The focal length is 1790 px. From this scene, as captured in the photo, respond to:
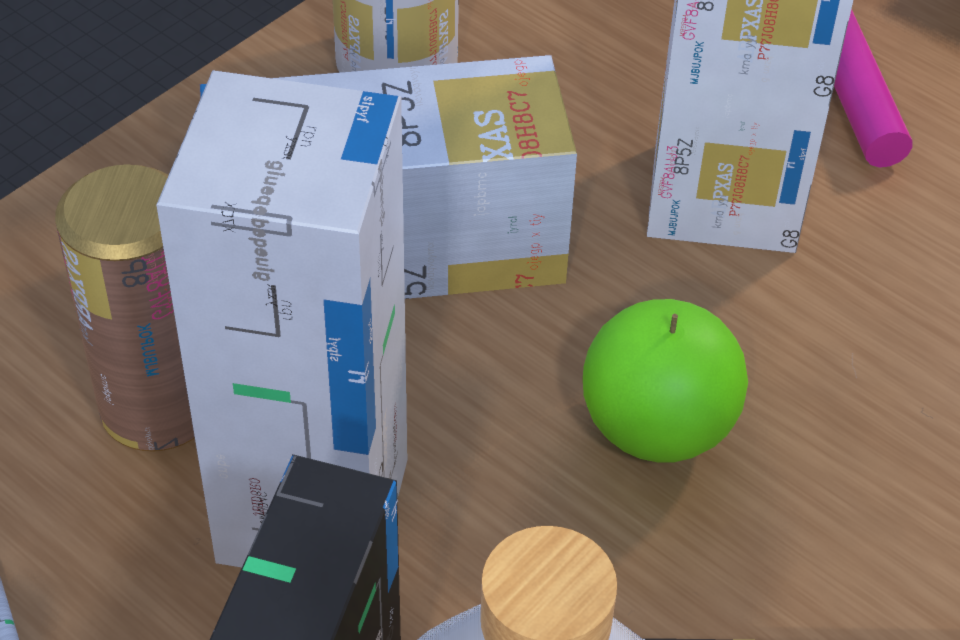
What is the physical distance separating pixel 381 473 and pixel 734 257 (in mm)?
249

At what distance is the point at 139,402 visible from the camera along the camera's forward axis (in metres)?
0.771

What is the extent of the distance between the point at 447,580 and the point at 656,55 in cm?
35.8

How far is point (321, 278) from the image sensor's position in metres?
0.613

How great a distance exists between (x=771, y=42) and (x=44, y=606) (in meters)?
0.396

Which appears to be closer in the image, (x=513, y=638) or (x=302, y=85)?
(x=513, y=638)

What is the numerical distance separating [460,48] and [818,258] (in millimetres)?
235

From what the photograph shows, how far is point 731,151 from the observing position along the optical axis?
0.844 metres

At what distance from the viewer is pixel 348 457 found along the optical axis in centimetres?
68.9

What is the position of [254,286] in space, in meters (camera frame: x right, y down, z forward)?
(-0.078, -0.012, 0.622)

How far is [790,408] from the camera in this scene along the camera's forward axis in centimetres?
82.7

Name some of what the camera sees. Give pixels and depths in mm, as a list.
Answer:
- can (126, 305): 723 mm

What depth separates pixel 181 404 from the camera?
0.781 m

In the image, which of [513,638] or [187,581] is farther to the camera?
[187,581]

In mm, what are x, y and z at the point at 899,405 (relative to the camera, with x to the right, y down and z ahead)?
(194, 40, 829)

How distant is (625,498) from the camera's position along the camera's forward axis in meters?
0.792

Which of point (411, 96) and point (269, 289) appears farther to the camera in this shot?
point (411, 96)

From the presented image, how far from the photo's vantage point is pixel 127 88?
223.0 cm
